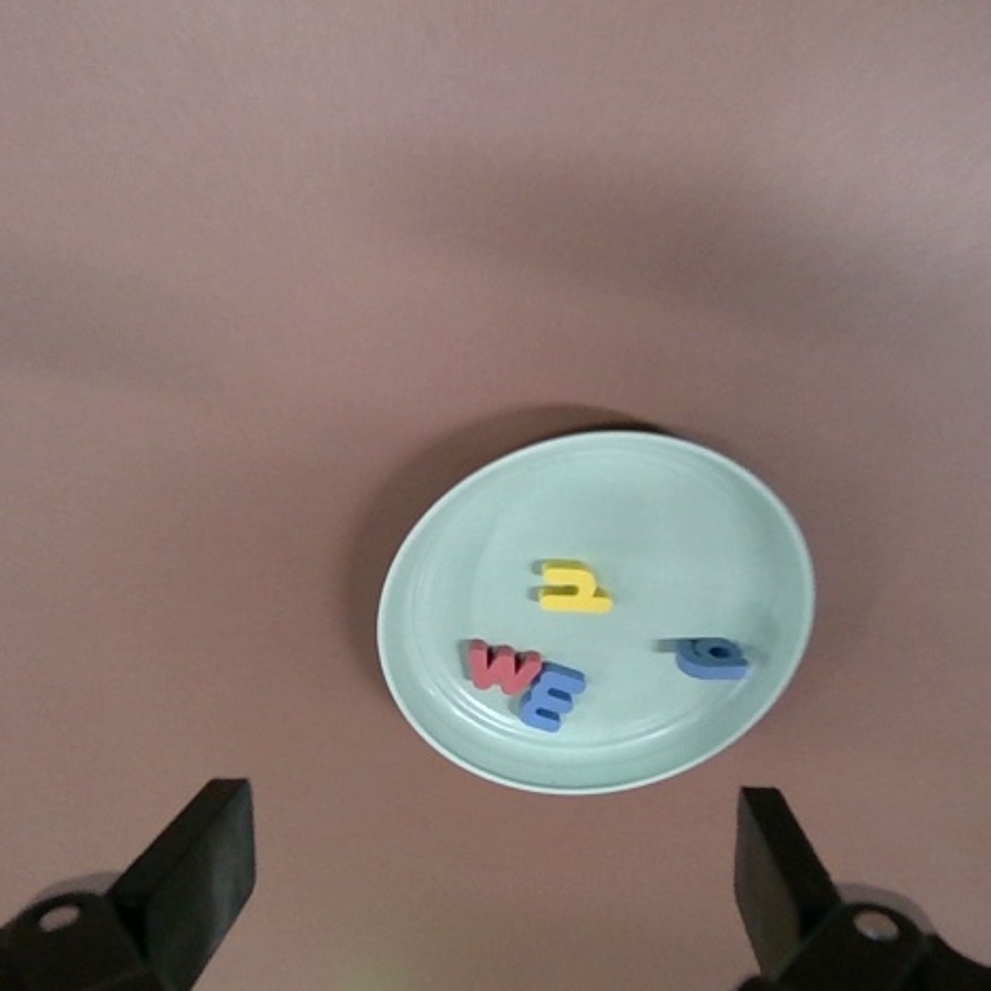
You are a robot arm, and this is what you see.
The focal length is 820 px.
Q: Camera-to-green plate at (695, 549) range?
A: About 38.7 centimetres.
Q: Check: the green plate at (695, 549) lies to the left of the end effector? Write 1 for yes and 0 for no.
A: 0
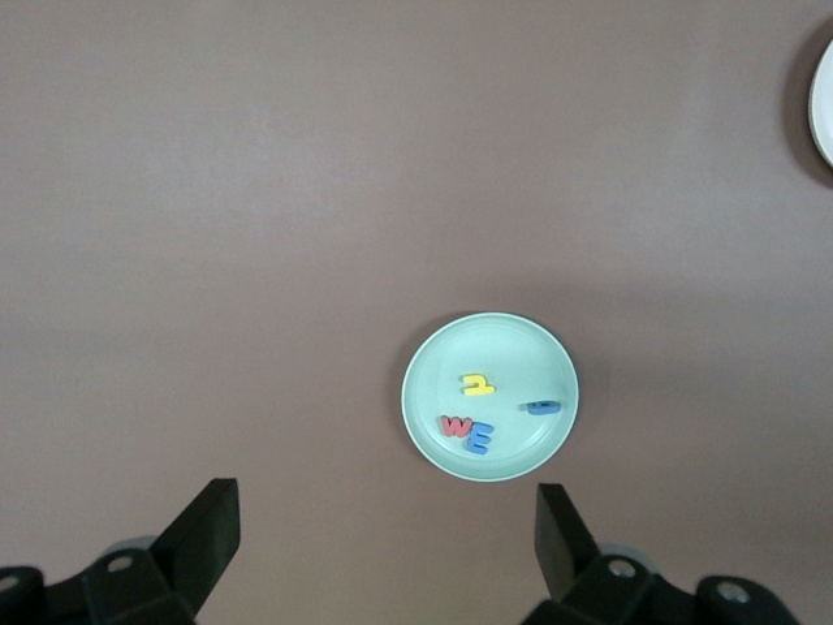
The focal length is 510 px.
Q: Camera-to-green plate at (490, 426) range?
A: About 59.3 centimetres.
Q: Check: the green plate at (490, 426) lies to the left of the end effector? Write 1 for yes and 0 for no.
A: 0
